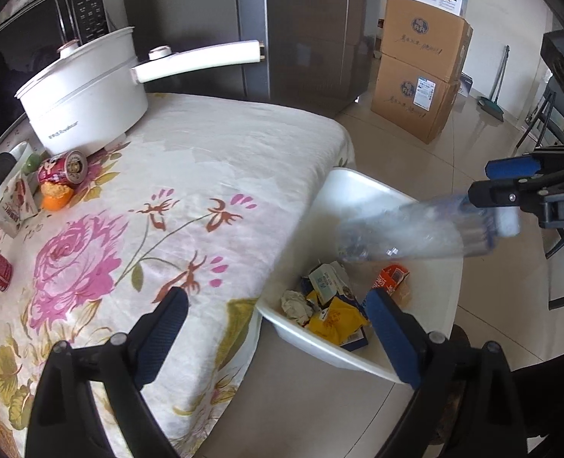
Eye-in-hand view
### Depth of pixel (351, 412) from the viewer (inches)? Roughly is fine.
Estimated at 13 in.

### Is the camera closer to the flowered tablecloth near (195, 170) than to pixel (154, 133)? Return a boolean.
true

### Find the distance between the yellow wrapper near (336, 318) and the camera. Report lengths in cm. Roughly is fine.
Depth: 35 cm.

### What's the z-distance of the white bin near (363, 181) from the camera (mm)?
I'd say 303 mm.

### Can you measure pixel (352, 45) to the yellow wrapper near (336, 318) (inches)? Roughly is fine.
Approximately 34 in.

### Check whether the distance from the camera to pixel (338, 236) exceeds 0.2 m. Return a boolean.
true

